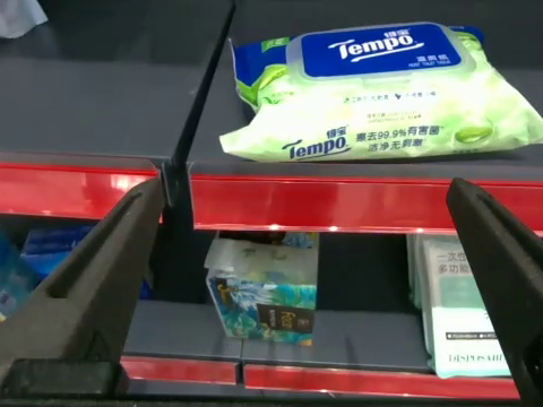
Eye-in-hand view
Q: Can you tell how far the spot at (191, 122) is from the camera?
A: Looks like 28.8 cm.
Q: Estimate the distance from the camera to the spot at (235, 340).
A: About 58.3 cm from the camera.
Q: How far does the spot at (388, 309) lie from the point of view of this shot?
A: Around 61.1 cm.
Q: Depth to the spot at (26, 348), please.
A: 6.7 cm.
Q: How far back from the lens is the spot at (515, 63)?
A: Depth: 33.2 cm.
Q: Please compare the spot at (206, 102) and the spot at (307, 387) and say which is nearer to the camera.
A: Pretty sure it's the spot at (206, 102).
